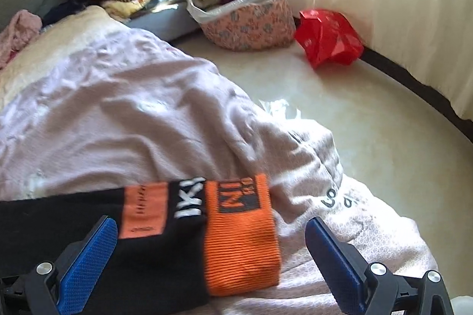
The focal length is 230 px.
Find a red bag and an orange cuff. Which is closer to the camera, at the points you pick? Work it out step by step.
Red bag: at (327, 34), depth ~ 89.3 cm
Orange cuff: at (239, 247), depth ~ 14.0 cm
Comparison: 14.0 < 89.3
Closer: orange cuff
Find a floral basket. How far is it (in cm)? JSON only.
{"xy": [244, 16], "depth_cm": 103.4}
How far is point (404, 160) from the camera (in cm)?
67.6
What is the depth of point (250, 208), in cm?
15.6
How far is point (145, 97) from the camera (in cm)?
25.7
